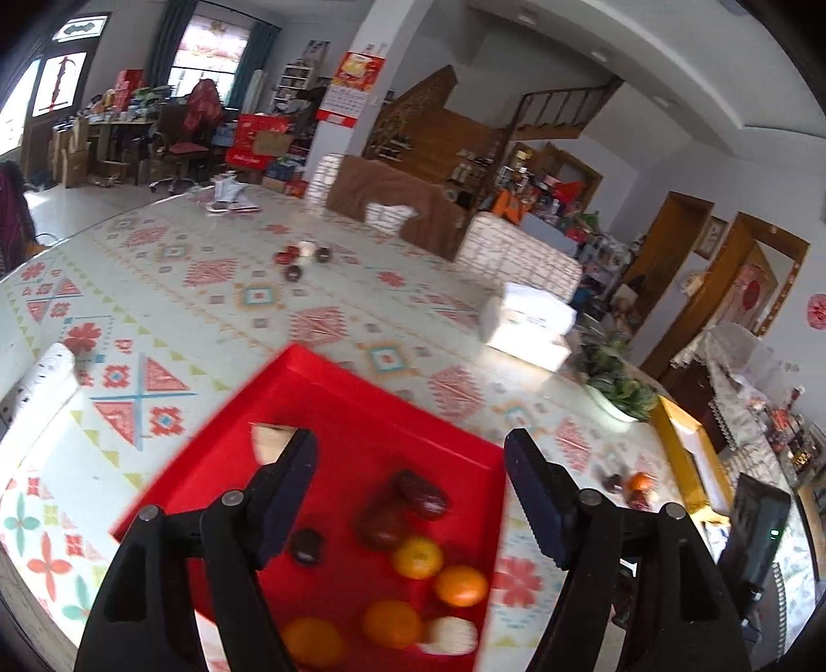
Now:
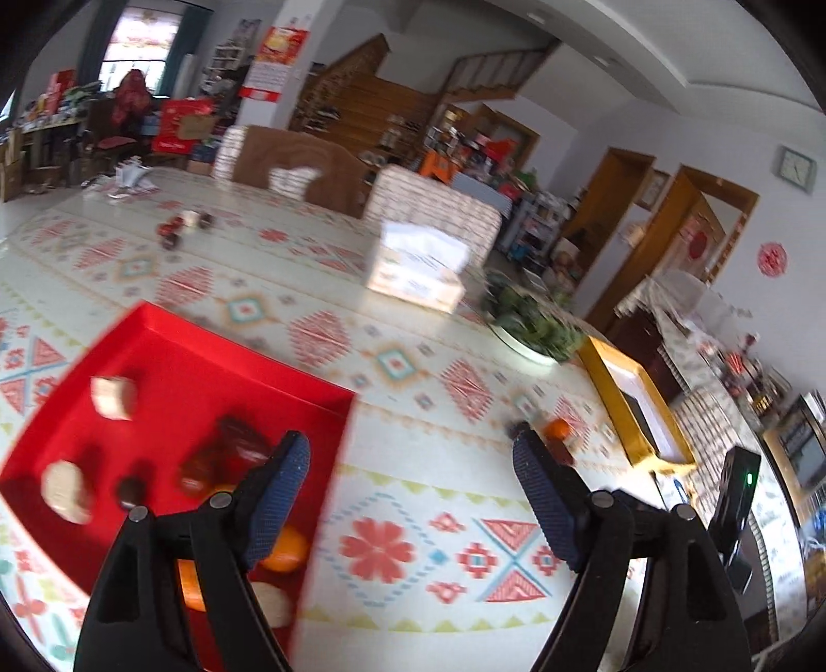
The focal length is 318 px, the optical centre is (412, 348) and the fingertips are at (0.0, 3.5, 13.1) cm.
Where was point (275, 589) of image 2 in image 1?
[464, 621]
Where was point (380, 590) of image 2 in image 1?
[520, 615]
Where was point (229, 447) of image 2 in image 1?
[417, 502]
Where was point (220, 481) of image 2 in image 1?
[408, 533]
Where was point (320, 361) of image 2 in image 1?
[461, 415]
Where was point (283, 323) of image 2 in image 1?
[423, 376]
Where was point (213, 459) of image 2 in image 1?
[402, 513]
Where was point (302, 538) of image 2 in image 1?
[482, 579]
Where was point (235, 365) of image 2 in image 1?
[395, 418]
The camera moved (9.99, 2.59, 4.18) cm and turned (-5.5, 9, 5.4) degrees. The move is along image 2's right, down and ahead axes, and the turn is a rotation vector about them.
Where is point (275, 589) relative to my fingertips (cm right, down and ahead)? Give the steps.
Match in image 1: (464, 621)
Lens distortion: too large to triangulate
Estimated depth: about 12.4 cm
Right of the camera: about -7.4 cm
Down from the camera: about 13.1 cm
From the fingertips = (right, down, depth) - fingertips = (-7.4, 13.1, 12.4) - (0.0, 3.5, 13.1) = (-7.4, 9.6, -0.7) cm
Between the fingers? no
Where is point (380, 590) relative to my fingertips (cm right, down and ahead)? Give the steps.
Match in image 1: (520, 615)
Lens distortion: too large to triangulate
Estimated depth: about 17.3 cm
Right of the camera: about -2.2 cm
Down from the camera: about 16.8 cm
From the fingertips = (right, down, depth) - fingertips = (-2.2, 16.8, 17.3) - (0.0, 3.5, 13.1) = (-2.2, 13.3, 4.2) cm
Between the fingers? no
